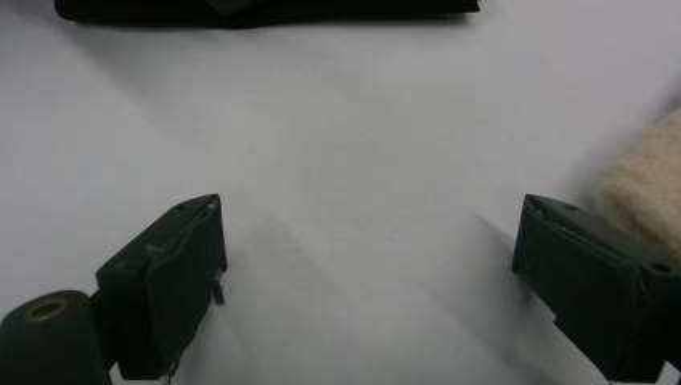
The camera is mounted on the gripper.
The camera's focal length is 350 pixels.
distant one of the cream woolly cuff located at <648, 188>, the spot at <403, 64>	The spot at <403, 64>.
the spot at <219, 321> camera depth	9.5 cm.
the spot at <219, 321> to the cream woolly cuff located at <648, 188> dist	12.7 cm.
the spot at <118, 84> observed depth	13.8 cm.
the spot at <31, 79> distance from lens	13.9 cm.
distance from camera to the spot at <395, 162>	11.9 cm.
